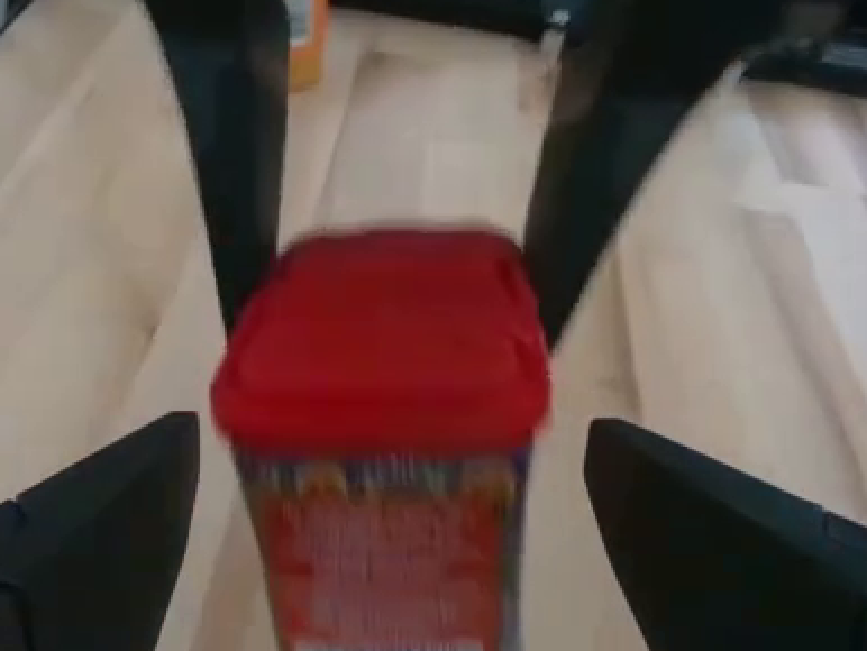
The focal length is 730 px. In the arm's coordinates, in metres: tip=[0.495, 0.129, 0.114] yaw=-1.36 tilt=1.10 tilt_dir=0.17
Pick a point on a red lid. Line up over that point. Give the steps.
Red lid: at (382, 360)
Spot straight below the gripper: (411, 439)
Error right in the picture ≈ -0.006 m
Error up in the picture ≈ 0.001 m
Picture right, in the arm's axes = (cos(yaw), sin(yaw)) = (cos(-1.36), sin(-1.36)) = (0.209, -0.978)
Picture up, in the arm's axes = (-sin(yaw), cos(yaw)) = (0.978, 0.209)
Move = error right × picture right + error up × picture up = -0.006 × (0.209, -0.978) + 0.001 × (0.978, 0.209) = (0.000, 0.006) m
Goal = tip + move = (0.495, 0.129) + (0.000, 0.006) = (0.495, 0.135) m
Length of the move = √(0.000² + 0.006²) = 0.006 m
Already lined up (within 0.02 m)? 0.006 < 0.02, so yes
